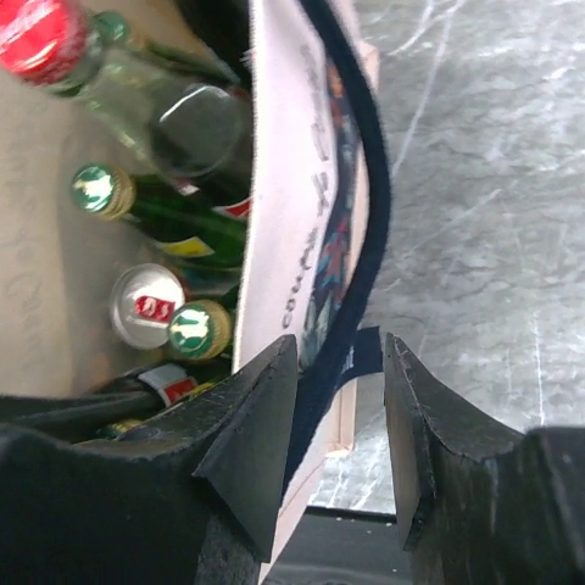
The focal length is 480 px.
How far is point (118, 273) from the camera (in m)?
0.330
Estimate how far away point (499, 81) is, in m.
0.380
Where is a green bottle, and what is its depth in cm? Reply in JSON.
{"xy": [204, 240], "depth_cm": 31.6}
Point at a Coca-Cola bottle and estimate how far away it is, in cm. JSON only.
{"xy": [184, 122], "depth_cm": 19.2}
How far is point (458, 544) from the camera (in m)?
0.060
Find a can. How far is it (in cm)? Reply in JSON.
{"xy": [146, 295], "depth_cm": 29.2}
